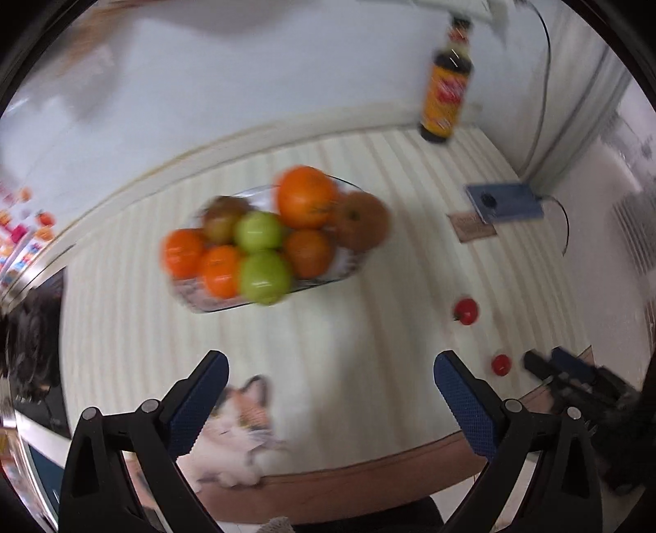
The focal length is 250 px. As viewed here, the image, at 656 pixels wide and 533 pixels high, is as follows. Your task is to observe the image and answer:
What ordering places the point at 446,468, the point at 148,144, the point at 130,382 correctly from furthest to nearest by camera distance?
the point at 148,144, the point at 130,382, the point at 446,468

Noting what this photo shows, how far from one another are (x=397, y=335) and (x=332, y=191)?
0.17m

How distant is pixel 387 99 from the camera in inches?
13.49

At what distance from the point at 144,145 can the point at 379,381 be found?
0.49 m

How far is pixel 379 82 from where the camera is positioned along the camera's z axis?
12.10 inches

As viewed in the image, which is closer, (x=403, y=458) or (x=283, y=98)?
(x=403, y=458)

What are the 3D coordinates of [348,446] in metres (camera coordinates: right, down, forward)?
(0.020, 0.185, 0.233)

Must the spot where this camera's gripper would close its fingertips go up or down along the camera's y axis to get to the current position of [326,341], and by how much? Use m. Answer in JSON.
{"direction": "down", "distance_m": 0.035}

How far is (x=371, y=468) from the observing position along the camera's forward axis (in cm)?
22.1

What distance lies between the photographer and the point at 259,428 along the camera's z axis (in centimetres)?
24.4

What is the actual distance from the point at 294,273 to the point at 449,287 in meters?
0.19

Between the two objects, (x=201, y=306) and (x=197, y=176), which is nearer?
(x=201, y=306)

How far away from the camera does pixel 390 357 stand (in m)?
0.26

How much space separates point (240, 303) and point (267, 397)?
0.11m

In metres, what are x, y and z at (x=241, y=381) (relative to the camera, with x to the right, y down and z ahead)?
(-0.104, 0.120, 0.263)

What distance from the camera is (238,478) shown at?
0.719 ft

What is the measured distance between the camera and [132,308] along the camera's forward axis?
30.2cm

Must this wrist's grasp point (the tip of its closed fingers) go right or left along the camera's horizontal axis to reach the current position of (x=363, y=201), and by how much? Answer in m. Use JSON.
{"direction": "right", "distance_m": 0.032}

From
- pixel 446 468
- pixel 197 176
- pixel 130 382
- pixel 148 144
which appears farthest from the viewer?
pixel 197 176

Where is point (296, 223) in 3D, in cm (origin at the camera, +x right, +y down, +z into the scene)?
(-3.7, -6.0, 26.5)

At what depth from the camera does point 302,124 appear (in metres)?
0.35

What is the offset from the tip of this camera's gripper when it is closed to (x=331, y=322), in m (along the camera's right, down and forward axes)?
(0.002, 0.015, 0.151)

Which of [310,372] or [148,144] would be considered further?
[148,144]

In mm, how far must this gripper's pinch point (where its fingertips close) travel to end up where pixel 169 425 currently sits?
90

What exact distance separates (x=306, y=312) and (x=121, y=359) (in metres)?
0.31

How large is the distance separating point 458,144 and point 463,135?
0.04m

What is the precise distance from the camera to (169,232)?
341mm
